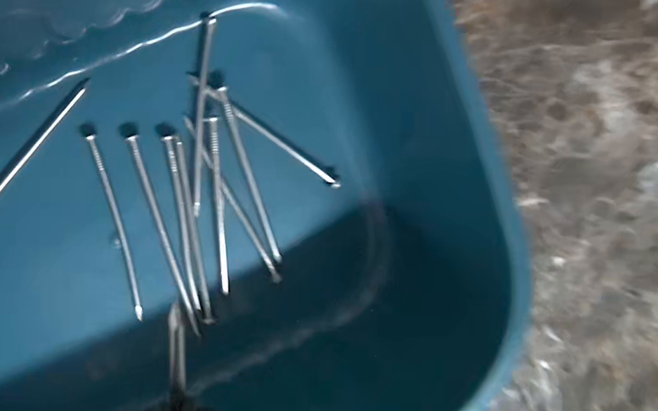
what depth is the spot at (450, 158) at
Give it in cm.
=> 16.6 cm
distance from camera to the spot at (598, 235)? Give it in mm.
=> 259 mm
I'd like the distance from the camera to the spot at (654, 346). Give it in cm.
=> 27.6 cm
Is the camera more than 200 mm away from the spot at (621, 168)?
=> yes
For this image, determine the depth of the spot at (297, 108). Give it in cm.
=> 19.9 cm
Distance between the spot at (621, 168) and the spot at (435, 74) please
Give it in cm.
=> 14.0 cm
